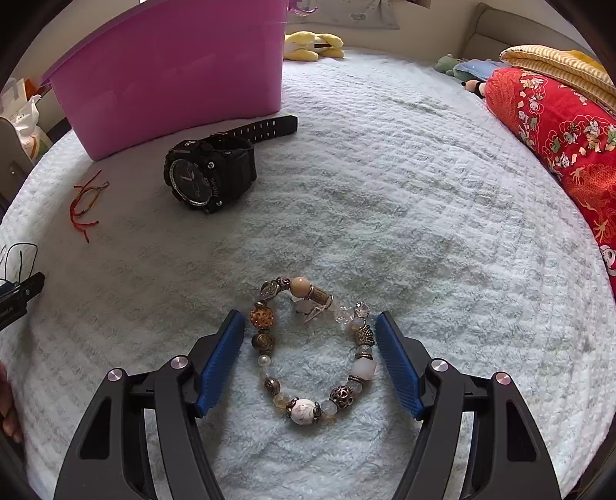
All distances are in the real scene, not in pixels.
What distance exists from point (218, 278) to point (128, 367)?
0.074 metres

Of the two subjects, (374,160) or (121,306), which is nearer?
(121,306)

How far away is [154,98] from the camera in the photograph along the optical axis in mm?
178

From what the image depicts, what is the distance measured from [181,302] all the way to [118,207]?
131 mm

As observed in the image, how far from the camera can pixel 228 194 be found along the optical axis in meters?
0.145

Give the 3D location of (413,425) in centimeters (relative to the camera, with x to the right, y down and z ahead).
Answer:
(4.7, 7.3, 8.1)

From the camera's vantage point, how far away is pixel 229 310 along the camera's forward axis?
0.112 meters

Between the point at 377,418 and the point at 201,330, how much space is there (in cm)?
9.2

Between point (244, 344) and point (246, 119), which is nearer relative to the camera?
point (244, 344)

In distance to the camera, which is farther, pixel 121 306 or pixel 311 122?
pixel 311 122

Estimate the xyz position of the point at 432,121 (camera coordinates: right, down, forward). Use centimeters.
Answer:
(17.8, -20.4, 26.4)

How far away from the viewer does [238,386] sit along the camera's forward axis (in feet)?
0.302

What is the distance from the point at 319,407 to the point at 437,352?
63 millimetres

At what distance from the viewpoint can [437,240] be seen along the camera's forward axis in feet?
0.452

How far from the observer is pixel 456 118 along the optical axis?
298mm

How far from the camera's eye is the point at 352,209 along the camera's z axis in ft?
0.488

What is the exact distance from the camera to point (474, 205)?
16.3cm

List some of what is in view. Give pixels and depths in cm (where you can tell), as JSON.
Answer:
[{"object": "watch", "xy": [210, 173], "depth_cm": 12.8}, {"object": "beaded bracelet", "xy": [302, 410]}, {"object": "red patterned pillow", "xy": [558, 135]}]
